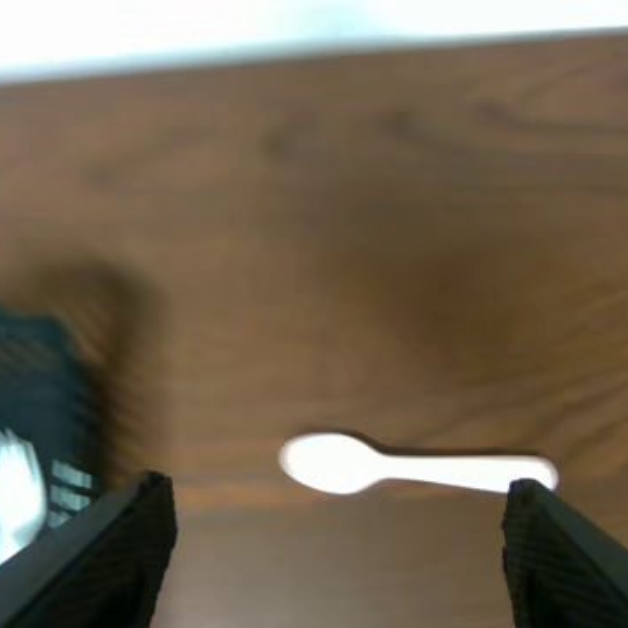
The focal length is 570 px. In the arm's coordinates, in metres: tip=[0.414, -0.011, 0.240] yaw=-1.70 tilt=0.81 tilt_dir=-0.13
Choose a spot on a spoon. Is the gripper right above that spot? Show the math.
Spoon: at (330, 461)
Spot straight below the gripper: (337, 532)
Offset right in the picture: about -0.004 m
Offset up in the picture: about 0.040 m
Picture right, in the arm's axes = (cos(yaw), sin(yaw)) = (cos(-1.70), sin(-1.70)) = (-0.129, -0.992)
Picture up, in the arm's axes = (-sin(yaw), cos(yaw)) = (0.992, -0.129)
Move = offset right * picture right + offset up * picture up = -0.004 * (-0.129, -0.992) + 0.040 * (0.992, -0.129) = (0.040, -0.001) m
Goal = tip + move = (0.414, -0.011) + (0.040, -0.001) = (0.454, -0.012) m
Distance to move = sqrt(0.040^2 + (-0.001)^2) = 0.040 m
Lined up (within 0.02 m)? 0.040 >= 0.02, so no
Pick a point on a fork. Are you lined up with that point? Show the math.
Fork: at (13, 489)
Spot straight below the gripper: (337, 532)
Offset right in the picture: about -0.184 m
Offset up in the picture: about 0.021 m
Picture right, in the arm's axes = (cos(yaw), sin(yaw)) = (cos(-1.70), sin(-1.70)) = (-0.129, -0.992)
Picture up, in the arm's axes = (-sin(yaw), cos(yaw)) = (0.992, -0.129)
Move = offset right * picture right + offset up * picture up = -0.184 * (-0.129, -0.992) + 0.021 * (0.992, -0.129) = (0.045, 0.180) m
Goal = tip + move = (0.414, -0.011) + (0.045, 0.180) = (0.459, 0.169) m
Distance to move = sqrt(0.045^2 + 0.180^2) = 0.186 m
Lined up (within 0.02 m)? 0.186 >= 0.02, so no
